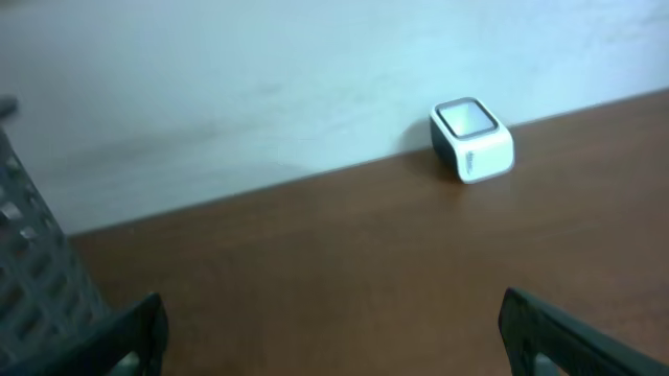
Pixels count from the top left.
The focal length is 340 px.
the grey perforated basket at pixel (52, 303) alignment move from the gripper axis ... 227 millimetres to the left, then 129 millimetres down
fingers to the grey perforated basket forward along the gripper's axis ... 131 millimetres
